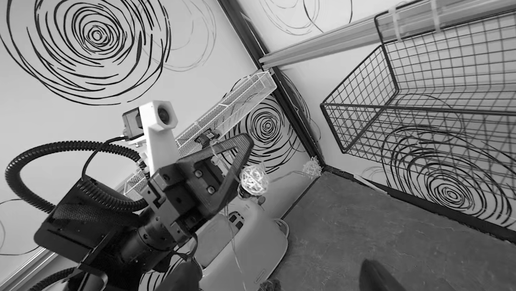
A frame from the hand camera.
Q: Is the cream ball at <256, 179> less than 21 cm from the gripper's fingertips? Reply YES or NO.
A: YES.
